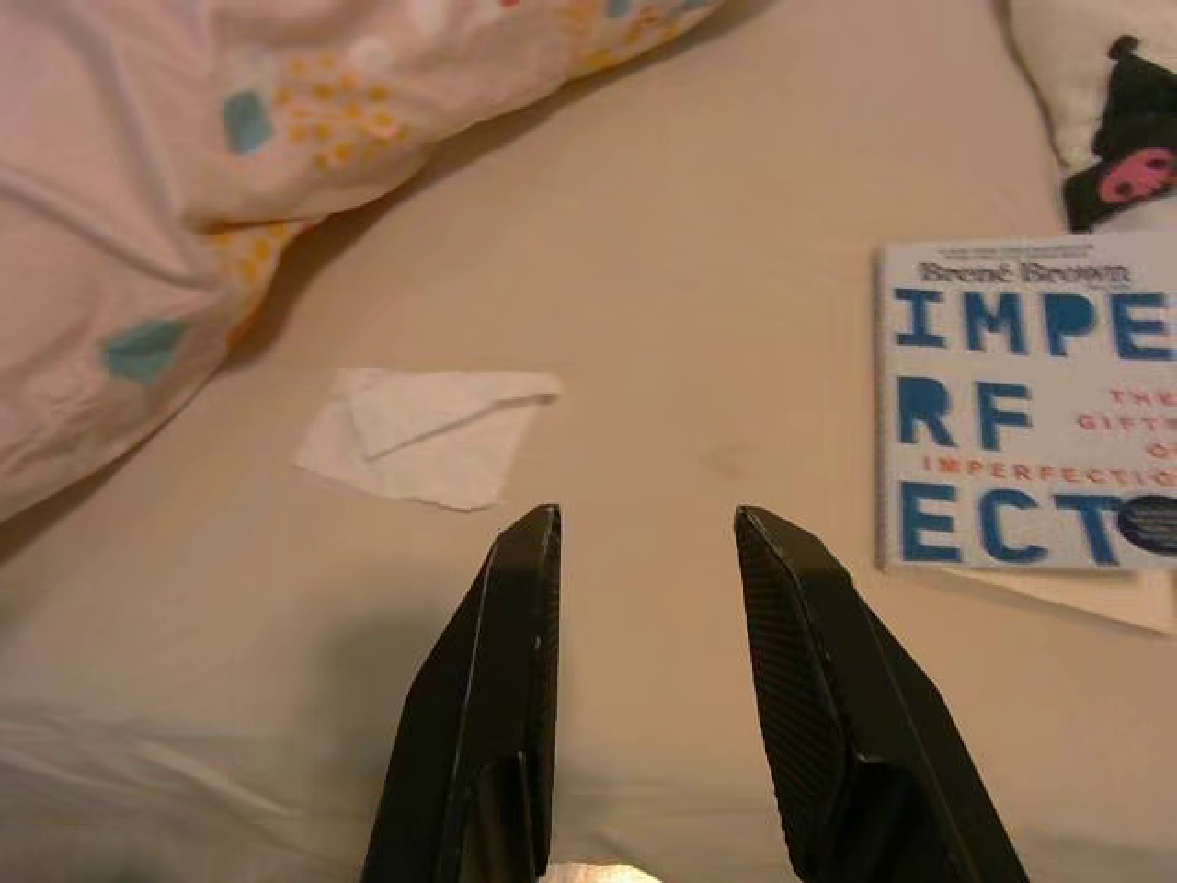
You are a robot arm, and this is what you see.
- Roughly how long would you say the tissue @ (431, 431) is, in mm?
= 103
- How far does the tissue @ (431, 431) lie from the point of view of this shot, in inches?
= 14
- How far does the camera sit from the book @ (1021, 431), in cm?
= 34
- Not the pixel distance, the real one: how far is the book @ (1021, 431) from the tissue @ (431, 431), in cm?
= 27
